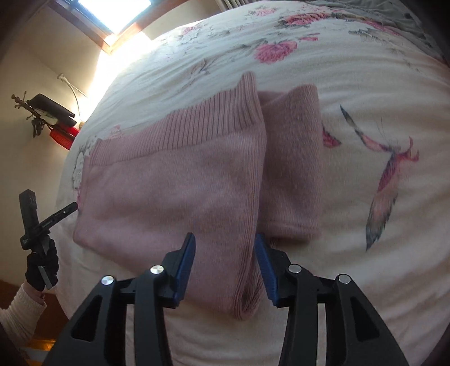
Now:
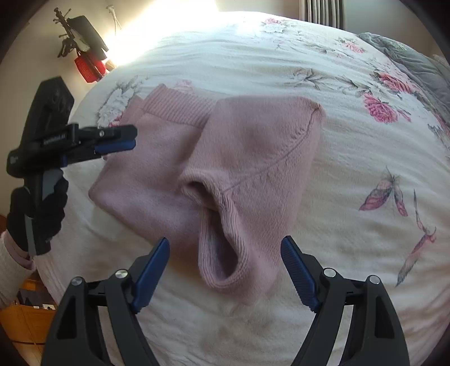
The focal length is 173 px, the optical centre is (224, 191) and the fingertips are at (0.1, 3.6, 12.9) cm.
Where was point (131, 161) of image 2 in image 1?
[91, 206]
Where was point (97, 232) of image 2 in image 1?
[88, 268]
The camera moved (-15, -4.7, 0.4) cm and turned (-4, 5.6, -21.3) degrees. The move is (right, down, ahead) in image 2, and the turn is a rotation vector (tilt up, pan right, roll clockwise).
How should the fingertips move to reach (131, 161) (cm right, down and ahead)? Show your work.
Same point in image 1: (91, 206)
Lens distortion: too large to triangulate
Depth: about 27.3 cm
Right of the camera: about -16.6 cm
Down from the camera: about -5.3 cm
From the fingertips = (right, down, depth) - fingertips = (-16.6, -5.3, 27.3) - (0.1, 3.6, 12.9) = (-16.7, -8.9, 14.4) cm
Between the fingers? no
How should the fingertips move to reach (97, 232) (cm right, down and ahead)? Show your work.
Same point in image 1: (88, 268)
Lens distortion: too large to triangulate
Depth: about 24.7 cm
Right of the camera: about -23.4 cm
Down from the camera: about 7.5 cm
From the fingertips = (right, down, depth) - fingertips = (-23.4, 7.5, 24.7) - (0.1, 3.6, 12.9) = (-23.5, 3.9, 11.8) cm
Between the fingers? no
